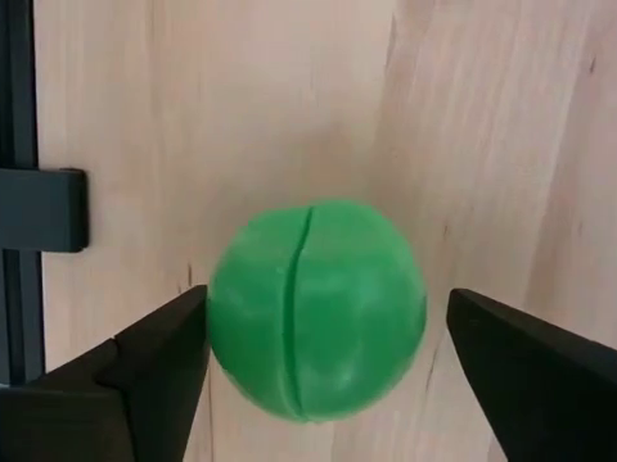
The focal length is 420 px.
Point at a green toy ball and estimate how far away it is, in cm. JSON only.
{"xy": [315, 325], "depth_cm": 8.0}
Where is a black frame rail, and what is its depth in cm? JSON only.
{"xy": [7, 193], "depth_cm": 12.4}
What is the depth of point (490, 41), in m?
0.101
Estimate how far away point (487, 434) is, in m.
0.122
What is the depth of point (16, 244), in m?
0.127
